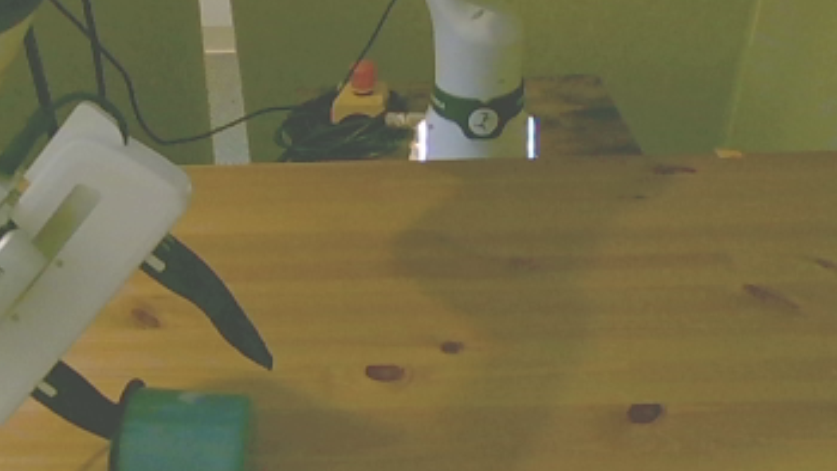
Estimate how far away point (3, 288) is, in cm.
52.6
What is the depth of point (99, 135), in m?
0.500
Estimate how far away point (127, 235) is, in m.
0.510
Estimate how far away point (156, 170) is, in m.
0.505
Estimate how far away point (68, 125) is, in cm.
50.2
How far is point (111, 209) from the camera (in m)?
0.505
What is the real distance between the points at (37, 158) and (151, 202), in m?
0.069
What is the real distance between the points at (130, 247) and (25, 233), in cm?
5.8
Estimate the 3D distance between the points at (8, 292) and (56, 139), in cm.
9.7
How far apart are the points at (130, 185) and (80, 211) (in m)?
0.034
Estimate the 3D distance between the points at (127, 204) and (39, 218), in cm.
5.1
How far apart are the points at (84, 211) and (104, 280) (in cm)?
4.2
